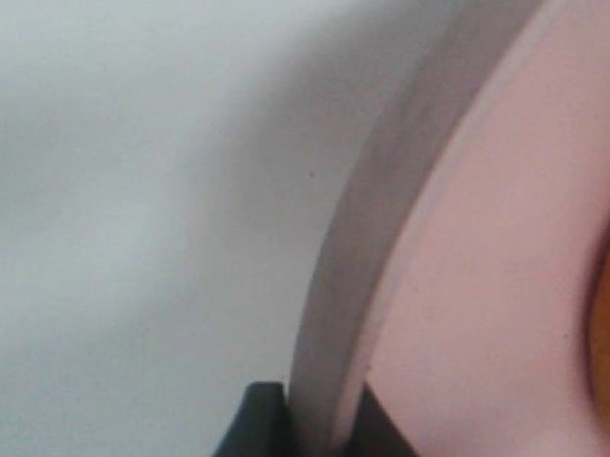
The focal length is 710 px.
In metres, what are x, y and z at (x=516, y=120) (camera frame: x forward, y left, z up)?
(0.128, -0.037, 0.019)

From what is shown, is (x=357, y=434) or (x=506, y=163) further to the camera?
(x=506, y=163)

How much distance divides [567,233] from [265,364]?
0.10 metres

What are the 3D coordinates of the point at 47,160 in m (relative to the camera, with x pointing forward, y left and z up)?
(0.164, 0.059, 0.016)

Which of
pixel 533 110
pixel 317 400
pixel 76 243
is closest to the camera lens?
pixel 317 400

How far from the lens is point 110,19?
0.535 ft

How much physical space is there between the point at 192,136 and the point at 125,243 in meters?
0.03

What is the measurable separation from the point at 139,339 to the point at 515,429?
0.10 metres

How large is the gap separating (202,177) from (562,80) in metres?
0.09

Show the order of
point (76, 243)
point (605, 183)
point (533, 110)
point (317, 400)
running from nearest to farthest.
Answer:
point (317, 400), point (533, 110), point (605, 183), point (76, 243)

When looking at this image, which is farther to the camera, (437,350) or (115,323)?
(115,323)

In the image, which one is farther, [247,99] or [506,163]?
[247,99]

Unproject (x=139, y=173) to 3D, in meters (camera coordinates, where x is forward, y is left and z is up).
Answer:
(0.177, 0.041, 0.014)

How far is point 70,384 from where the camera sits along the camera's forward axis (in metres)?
0.18

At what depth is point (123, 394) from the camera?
193 millimetres

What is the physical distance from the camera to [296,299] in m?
0.22

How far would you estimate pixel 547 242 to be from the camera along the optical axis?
0.15 m

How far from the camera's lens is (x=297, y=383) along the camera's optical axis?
0.10 meters

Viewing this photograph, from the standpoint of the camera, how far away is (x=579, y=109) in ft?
0.45

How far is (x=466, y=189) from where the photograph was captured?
12.8cm

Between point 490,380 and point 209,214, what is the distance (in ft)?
0.28

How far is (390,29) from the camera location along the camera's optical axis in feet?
0.69
